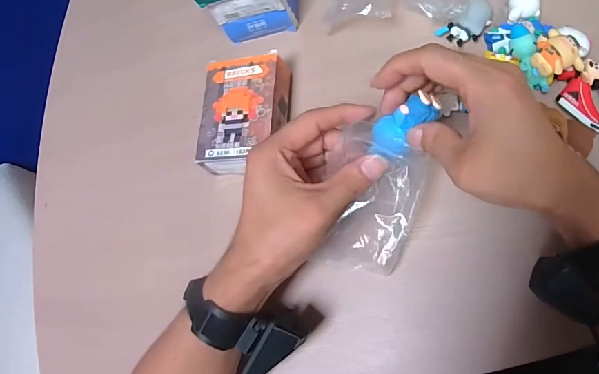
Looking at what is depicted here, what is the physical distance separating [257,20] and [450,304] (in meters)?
0.345

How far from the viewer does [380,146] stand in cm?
29.9

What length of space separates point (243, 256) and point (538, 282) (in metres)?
0.210

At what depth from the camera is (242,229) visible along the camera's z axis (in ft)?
1.032

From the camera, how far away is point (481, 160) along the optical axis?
23.2 cm

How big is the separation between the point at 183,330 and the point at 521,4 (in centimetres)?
42.6

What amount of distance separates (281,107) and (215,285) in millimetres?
182

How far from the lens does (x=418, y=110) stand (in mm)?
279

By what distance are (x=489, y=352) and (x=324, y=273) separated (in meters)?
0.164

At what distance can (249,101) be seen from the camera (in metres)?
0.403

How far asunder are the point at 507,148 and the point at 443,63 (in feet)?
0.208

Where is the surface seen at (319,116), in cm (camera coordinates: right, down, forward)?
(1.5, -5.3, 31.4)

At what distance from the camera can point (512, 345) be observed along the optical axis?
31.6cm

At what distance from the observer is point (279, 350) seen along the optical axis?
32.3 cm

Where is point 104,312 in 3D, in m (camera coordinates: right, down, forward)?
(-0.248, 0.160, 0.480)

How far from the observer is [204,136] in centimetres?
41.2

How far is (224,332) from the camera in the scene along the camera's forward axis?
31.7 cm

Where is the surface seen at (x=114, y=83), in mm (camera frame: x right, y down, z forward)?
(-290, -154, 601)
